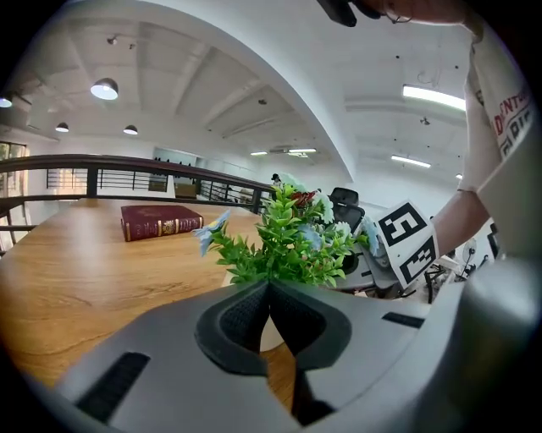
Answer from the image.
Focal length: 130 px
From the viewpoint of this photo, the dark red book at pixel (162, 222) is 26cm away.
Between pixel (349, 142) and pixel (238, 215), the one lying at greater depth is pixel (349, 142).
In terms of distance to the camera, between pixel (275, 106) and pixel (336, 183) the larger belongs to pixel (336, 183).
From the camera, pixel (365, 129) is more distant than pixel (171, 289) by 241cm.
